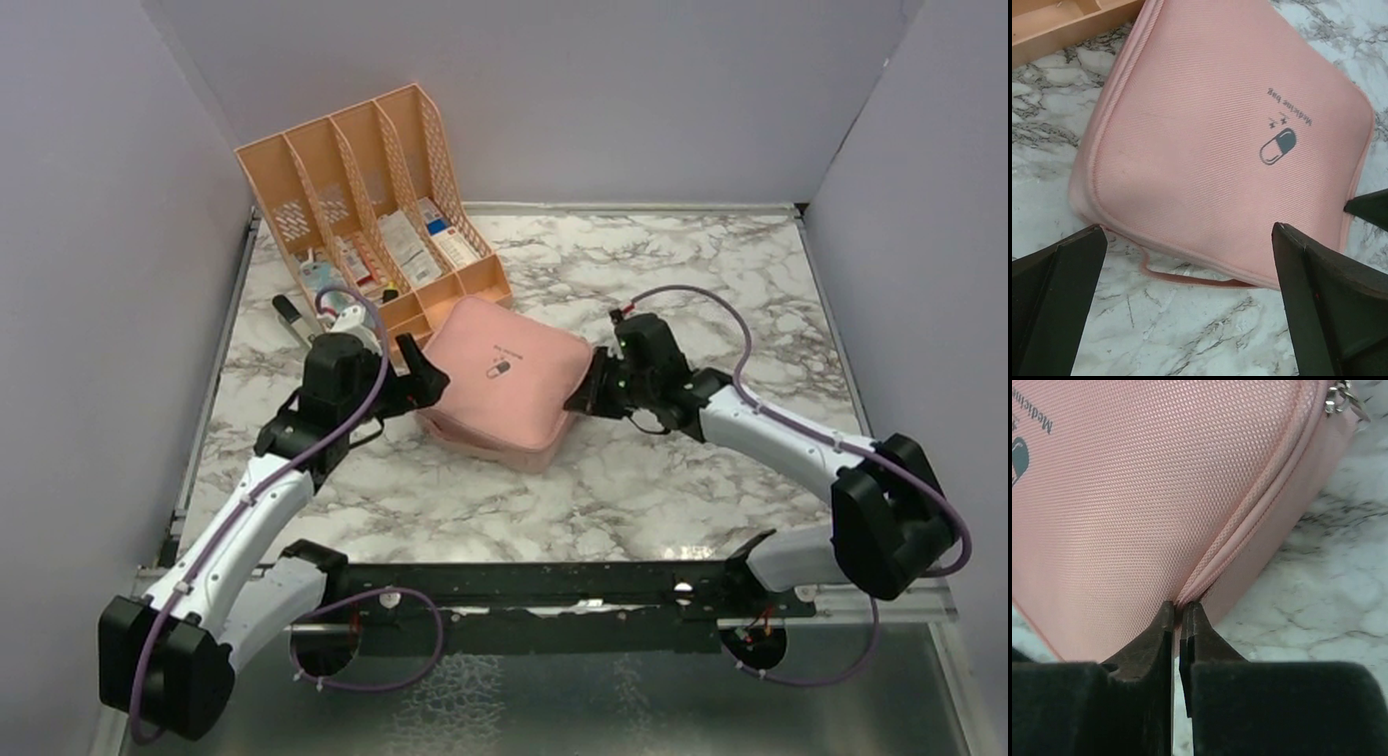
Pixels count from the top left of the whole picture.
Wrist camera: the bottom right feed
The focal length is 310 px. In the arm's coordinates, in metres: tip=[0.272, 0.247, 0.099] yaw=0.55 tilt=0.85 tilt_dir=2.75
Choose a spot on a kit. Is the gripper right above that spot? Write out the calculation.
Kit: pixel (1140, 497)
Going straight down, the gripper lands at: (1253, 571)
Gap right in the picture ≈ -0.012 m
Gap up in the picture ≈ 0.051 m
Picture right, in the arm's axes = (cos(yaw), sin(yaw)) = (cos(0.55), sin(0.55)) = (0.853, 0.523)
Picture up, in the arm's axes = (-sin(yaw), cos(yaw)) = (-0.523, 0.853)
Move = gap right · picture right + gap up · picture up = -0.012 · (0.853, 0.523) + 0.051 · (-0.523, 0.853) = (-0.037, 0.037) m
Goal = tip + move = (0.272, 0.247) + (-0.037, 0.037) = (0.235, 0.284) m
Length of the move = √((-0.037)² + 0.037²) = 0.052 m
Lined up (within 0.02 m)? 0.052 ≥ 0.02, so no
